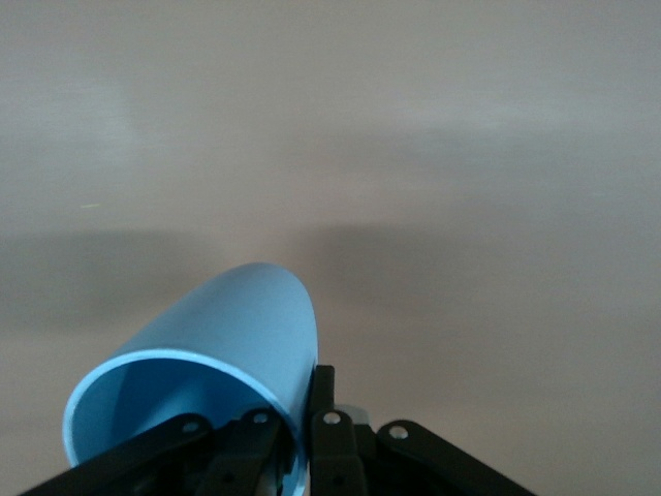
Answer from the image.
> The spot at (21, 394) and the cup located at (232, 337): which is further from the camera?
the spot at (21, 394)
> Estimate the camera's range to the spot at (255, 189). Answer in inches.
12.5 inches
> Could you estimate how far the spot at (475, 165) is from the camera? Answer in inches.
13.4 inches
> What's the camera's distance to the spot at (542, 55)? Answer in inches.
12.8 inches
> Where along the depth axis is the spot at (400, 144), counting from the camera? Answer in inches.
12.8 inches
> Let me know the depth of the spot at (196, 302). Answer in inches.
5.7 inches
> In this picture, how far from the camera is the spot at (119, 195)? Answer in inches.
11.9 inches
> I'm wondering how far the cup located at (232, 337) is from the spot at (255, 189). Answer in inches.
8.2 inches
